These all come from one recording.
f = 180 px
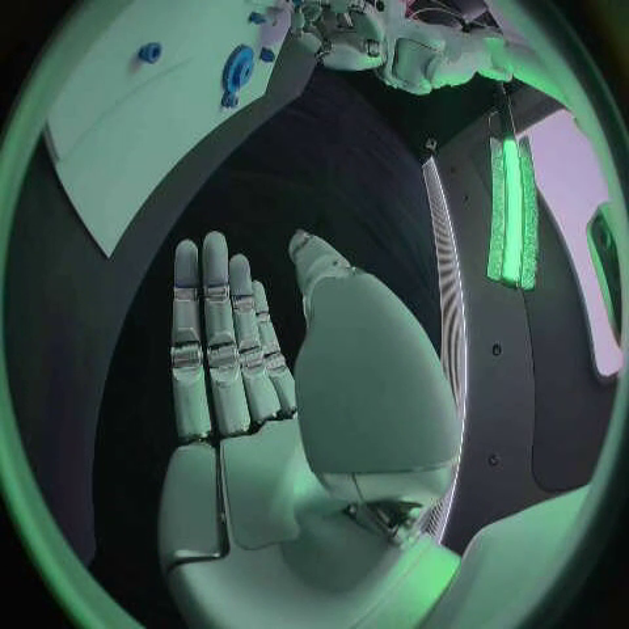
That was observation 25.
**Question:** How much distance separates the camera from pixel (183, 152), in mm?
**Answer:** Looking through the camera, pixel (183, 152) is about 160 millimeters away.

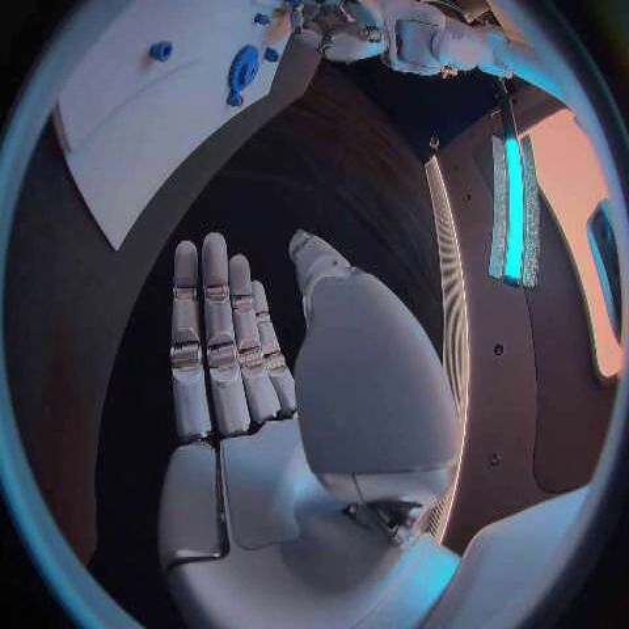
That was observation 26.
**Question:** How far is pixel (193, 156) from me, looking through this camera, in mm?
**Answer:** From the viewpoint of this photo, pixel (193, 156) is 183 millimeters away.

